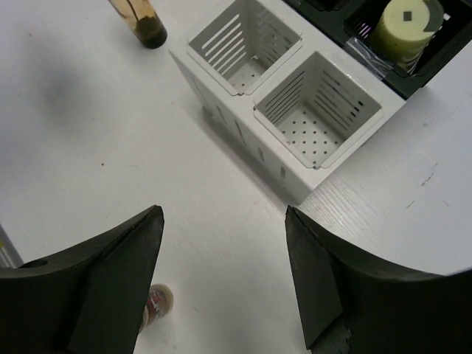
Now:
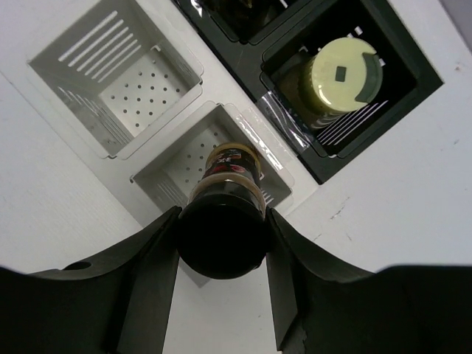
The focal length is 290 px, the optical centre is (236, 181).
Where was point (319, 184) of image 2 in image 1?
[405, 99]
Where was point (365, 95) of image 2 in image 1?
[431, 27]
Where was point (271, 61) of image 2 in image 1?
[350, 20]
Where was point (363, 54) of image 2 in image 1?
[424, 1]
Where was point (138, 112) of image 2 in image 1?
hidden
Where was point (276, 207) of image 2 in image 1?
[367, 121]
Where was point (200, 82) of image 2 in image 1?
[301, 39]
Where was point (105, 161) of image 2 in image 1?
[235, 97]
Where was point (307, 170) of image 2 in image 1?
[392, 90]
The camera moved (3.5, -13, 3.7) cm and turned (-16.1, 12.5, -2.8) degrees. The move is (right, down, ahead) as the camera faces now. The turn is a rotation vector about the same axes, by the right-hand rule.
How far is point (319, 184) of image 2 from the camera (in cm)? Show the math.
Match in image 1: (405, 99)
Lens distortion: small
Corrected for the turn = (405, 99) rotated by (16.1, -12.5, 2.8) degrees = (348, 22)
Parallax in y = 22 - 184 = -162 px
Pixels from centre = 22 - 181 = -159 px
Depth = (focal length * move down - pixels from centre * move ahead) / parallax = (290 * (-13) - (-159) * 3.7) / (-162) = (-3770 - (-588.3)) / (-162) = -3181.7 / (-162) = 19.6 cm
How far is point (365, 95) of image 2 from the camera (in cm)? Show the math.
Match in image 1: (431, 27)
Lens distortion: small
Corrected for the turn = (431, 27) rotated by (16.1, -12.5, 2.8) degrees = (387, -58)
Parallax in y = -58 - 95 = -153 px
Pixels from centre = -58 - 181 = -239 px
Depth = (focal length * move down - pixels from centre * move ahead) / parallax = (290 * (-13) - (-239) * 3.7) / (-153) = (-3770 - (-884.3)) / (-153) = -2885.7 / (-153) = 18.9 cm
